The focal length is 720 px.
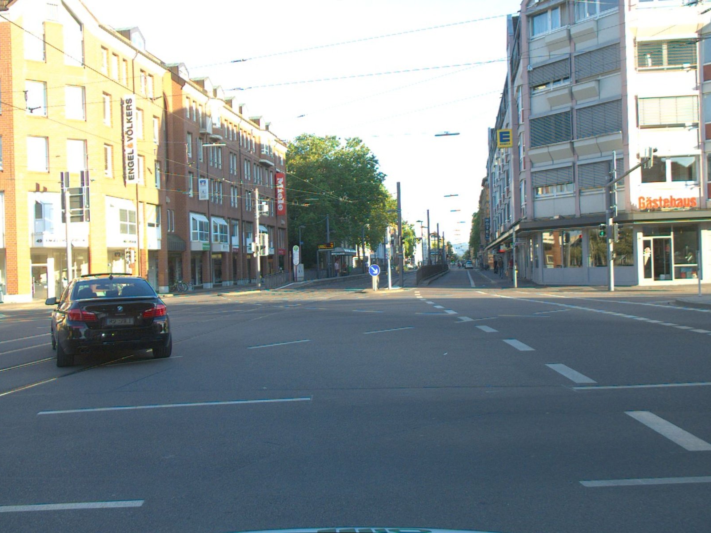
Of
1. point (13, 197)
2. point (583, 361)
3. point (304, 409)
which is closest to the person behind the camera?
point (304, 409)

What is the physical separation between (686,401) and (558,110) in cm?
3696

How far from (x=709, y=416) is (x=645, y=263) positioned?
34.5 m

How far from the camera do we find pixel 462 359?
37.0ft

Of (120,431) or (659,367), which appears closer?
(120,431)

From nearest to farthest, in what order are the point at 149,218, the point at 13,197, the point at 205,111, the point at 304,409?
the point at 304,409, the point at 13,197, the point at 149,218, the point at 205,111

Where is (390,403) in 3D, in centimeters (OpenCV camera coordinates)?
(40, 147, 807)

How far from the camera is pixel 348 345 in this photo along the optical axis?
45.1ft

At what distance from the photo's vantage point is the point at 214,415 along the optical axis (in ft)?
25.4

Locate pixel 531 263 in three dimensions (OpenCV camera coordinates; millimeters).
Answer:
(12315, -186, 50695)

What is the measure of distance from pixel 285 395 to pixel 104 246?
4063 cm

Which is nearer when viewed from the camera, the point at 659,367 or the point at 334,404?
the point at 334,404

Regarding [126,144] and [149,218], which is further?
[149,218]

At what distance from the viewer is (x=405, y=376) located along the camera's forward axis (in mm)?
9947

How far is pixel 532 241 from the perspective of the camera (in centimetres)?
4936

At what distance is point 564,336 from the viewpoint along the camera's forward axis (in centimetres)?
1363

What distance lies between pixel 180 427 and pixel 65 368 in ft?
16.3

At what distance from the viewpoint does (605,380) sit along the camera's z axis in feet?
29.6

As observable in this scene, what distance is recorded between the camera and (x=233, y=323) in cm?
2121

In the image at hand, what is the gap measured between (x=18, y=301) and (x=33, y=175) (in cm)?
739

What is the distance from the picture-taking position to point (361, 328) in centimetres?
1733

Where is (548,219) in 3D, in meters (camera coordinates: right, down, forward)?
(11.54, -2.71, 43.28)

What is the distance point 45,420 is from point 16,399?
1.89 metres
